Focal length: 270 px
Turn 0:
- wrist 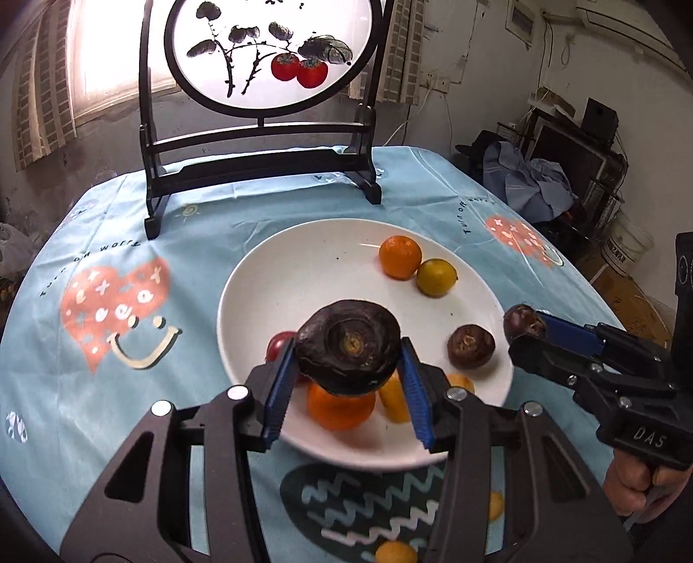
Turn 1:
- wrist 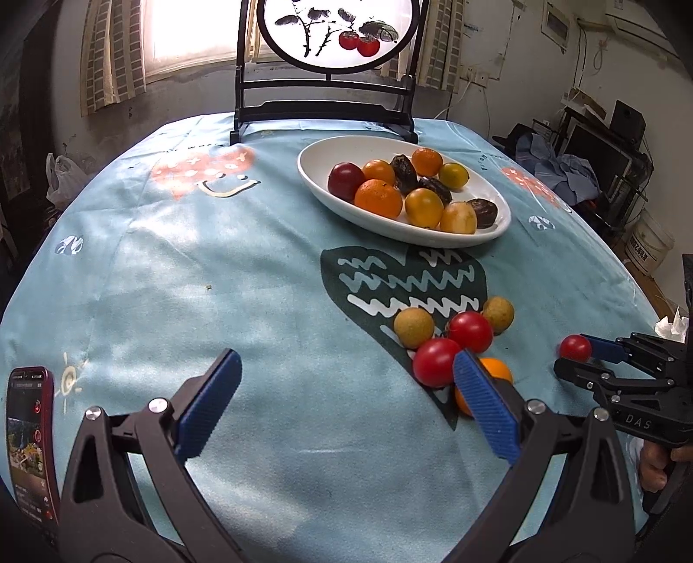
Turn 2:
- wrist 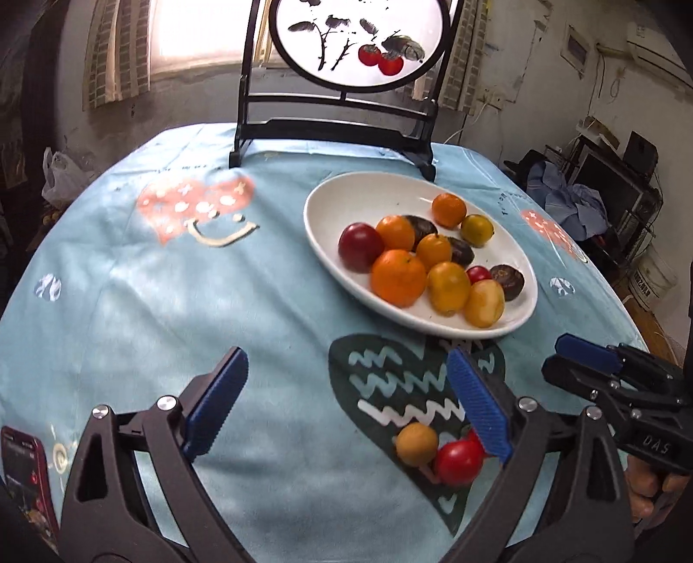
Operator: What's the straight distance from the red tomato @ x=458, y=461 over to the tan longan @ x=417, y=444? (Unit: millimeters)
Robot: 27
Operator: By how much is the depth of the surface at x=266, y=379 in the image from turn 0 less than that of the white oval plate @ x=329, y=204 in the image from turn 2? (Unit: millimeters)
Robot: 191
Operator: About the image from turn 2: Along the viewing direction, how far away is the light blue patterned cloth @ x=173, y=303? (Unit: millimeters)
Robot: 176
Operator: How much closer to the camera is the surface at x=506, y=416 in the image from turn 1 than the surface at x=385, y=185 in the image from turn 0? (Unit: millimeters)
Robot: 392
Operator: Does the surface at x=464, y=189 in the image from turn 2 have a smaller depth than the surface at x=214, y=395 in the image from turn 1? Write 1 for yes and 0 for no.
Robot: 0
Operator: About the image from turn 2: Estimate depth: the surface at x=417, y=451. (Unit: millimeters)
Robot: 124
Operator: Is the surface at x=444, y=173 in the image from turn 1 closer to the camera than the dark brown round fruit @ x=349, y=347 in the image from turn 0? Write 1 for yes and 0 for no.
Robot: 0
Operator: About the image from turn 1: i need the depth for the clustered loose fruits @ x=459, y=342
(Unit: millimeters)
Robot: 154
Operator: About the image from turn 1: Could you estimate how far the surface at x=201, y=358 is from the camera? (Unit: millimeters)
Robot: 141
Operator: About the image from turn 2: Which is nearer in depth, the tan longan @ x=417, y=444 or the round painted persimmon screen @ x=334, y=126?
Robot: tan longan
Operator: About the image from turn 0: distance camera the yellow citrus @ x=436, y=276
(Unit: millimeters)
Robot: 253
